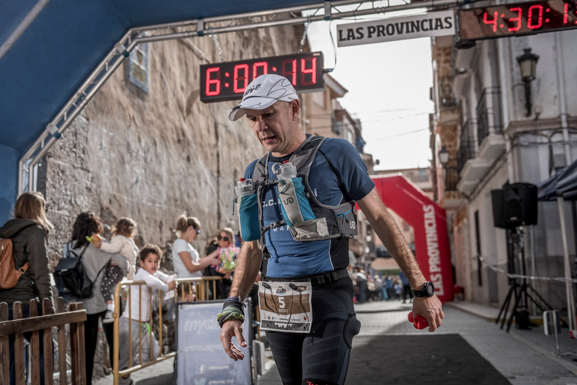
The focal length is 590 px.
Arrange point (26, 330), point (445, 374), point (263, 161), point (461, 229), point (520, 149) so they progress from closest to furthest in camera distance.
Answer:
point (263, 161) < point (26, 330) < point (445, 374) < point (520, 149) < point (461, 229)

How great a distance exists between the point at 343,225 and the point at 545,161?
492 inches

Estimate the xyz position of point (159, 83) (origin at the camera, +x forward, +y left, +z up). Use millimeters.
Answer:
(10773, 2346, 1981)

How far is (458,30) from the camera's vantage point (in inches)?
291

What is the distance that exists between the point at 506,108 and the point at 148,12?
10.4 meters

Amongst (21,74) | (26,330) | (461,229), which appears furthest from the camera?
(461,229)

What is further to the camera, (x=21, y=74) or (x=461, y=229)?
(x=461, y=229)

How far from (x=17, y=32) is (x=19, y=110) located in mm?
1147

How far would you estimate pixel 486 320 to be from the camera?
14273 mm

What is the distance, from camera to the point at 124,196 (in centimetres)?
907

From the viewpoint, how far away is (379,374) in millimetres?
7168

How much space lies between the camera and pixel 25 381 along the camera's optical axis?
4664 millimetres

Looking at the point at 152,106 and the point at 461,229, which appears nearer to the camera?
the point at 152,106

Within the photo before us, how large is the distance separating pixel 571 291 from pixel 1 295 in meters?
8.63

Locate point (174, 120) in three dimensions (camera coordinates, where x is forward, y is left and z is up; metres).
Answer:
(11.41, 2.18, 1.37)

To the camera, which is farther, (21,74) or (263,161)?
(21,74)

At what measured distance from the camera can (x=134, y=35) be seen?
7355 millimetres

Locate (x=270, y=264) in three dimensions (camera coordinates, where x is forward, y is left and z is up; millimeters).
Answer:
(2699, 84, -326)

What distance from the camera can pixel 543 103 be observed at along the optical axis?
13984mm

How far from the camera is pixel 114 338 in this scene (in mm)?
6020

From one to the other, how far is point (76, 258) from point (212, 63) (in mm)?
3091

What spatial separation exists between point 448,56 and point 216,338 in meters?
22.8

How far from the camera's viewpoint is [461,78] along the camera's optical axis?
21938mm
